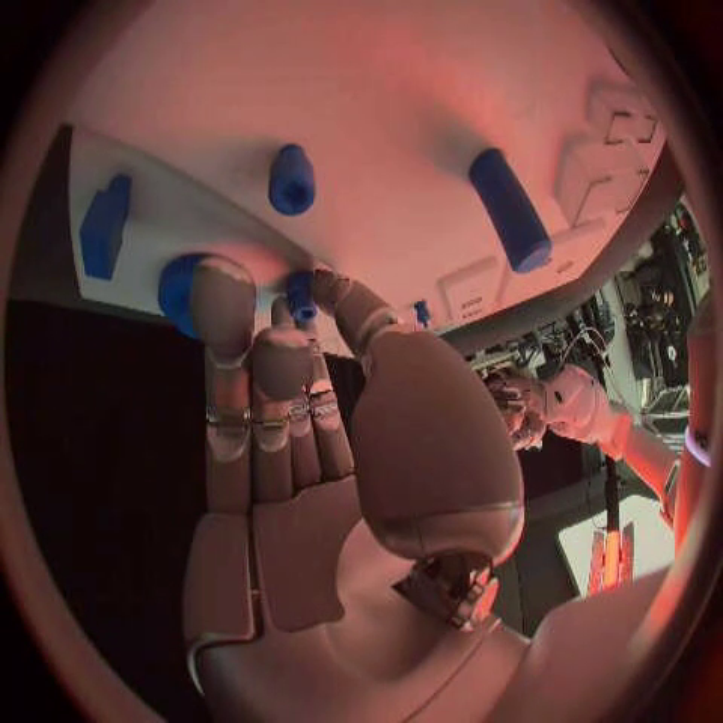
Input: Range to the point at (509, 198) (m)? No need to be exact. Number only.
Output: 0.05
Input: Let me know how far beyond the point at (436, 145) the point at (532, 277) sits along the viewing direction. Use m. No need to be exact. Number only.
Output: 0.11
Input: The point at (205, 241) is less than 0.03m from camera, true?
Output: No
